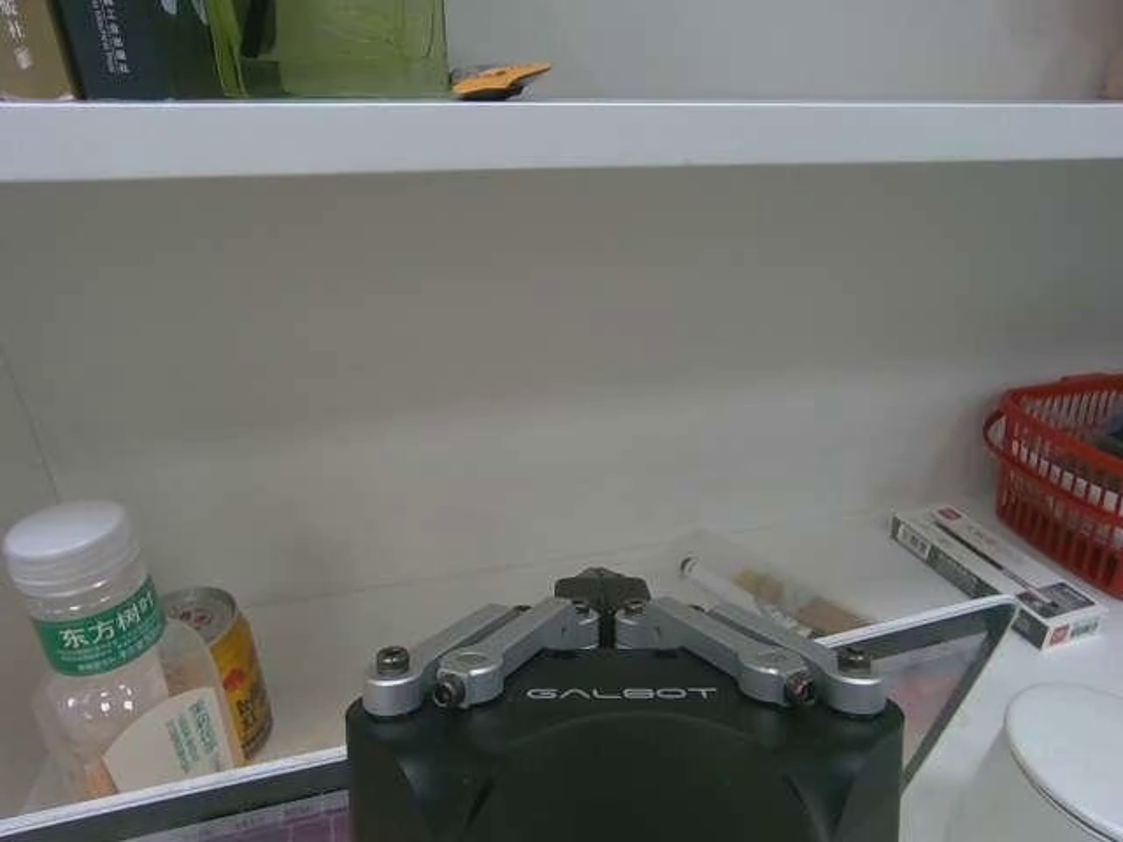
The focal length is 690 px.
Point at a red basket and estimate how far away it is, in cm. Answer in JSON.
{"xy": [1058, 483], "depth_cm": 54.1}
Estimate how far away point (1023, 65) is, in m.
0.49
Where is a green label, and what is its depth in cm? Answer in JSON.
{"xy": [95, 644], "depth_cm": 26.1}
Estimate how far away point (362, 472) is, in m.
0.49
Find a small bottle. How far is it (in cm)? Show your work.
Position in the image: (76, 565)
Endpoints: (68, 505), (114, 739)
Size in pixels = √((114 − 68)² + (739 − 505)²) = 238 px
True size ≈ 9.3 cm
Depth = focal length × true size / size in pixels = 690 × 9.3 / 238 = 27.0 cm
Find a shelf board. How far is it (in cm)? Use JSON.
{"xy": [60, 141], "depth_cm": 16.9}
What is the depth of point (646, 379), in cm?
52.0
